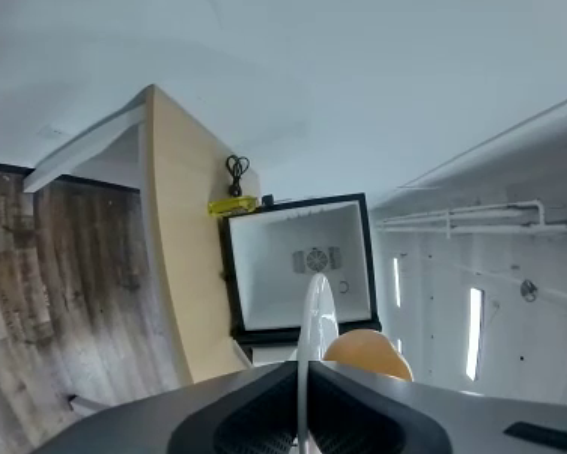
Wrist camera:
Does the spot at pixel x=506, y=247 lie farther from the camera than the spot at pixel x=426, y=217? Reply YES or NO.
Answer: NO
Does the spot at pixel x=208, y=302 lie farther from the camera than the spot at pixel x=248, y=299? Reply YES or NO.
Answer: NO
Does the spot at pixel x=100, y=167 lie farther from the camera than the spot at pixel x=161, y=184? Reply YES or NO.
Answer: YES
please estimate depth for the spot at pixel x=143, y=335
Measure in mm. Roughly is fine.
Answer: The spot at pixel x=143, y=335 lies at roughly 1108 millimetres from the camera.
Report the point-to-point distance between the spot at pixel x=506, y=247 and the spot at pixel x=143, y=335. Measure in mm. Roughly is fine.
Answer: The segment joining the spot at pixel x=506, y=247 and the spot at pixel x=143, y=335 has a length of 3679 millimetres.
